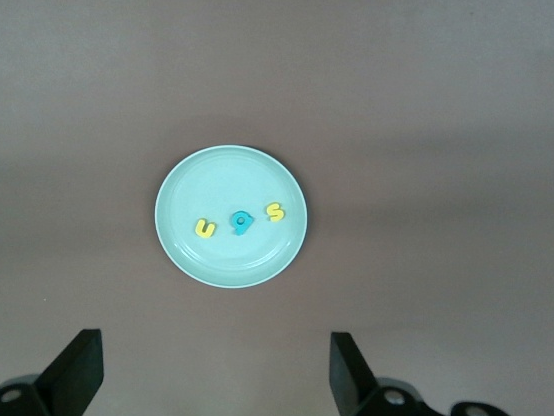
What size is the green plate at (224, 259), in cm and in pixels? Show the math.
Actual span: about 20.2 cm
Edge pixels: (154, 217), (307, 217)
Span in pixels = 307 - 154 = 153 px
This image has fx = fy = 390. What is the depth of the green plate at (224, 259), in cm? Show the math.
Distance from the camera = focal length * actual span / span in pixels = 390 * 20.2 / 153 = 51.5 cm
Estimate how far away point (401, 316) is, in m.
0.569
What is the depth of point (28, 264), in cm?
56.2
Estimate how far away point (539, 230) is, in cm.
52.3
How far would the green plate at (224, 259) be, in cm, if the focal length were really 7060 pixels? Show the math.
Distance from the camera = focal length * actual span / span in pixels = 7060 * 20.2 / 153 = 932.1 cm
